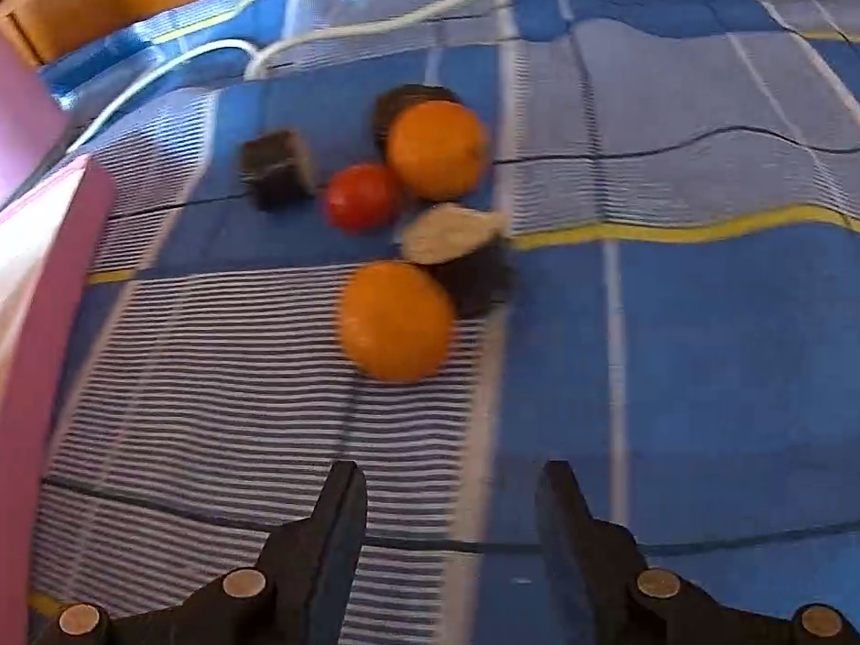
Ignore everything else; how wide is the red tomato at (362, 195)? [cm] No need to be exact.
approximately 3 cm
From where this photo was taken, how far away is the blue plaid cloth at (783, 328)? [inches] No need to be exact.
approximately 6 in
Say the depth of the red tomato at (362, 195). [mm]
approximately 202 mm
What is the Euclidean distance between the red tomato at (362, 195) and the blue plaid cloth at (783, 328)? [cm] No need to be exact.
approximately 15 cm
